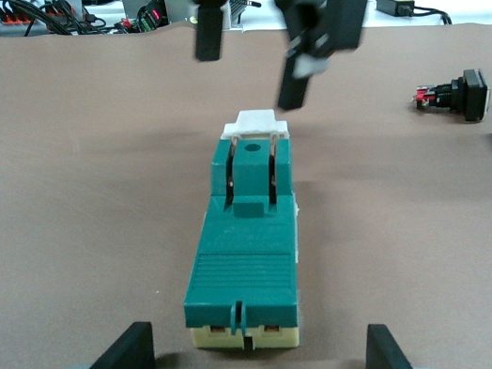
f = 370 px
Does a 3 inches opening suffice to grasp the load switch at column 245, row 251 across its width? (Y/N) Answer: Y.
